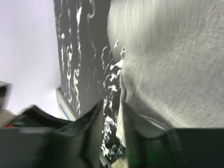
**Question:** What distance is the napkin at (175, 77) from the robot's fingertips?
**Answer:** 69 mm

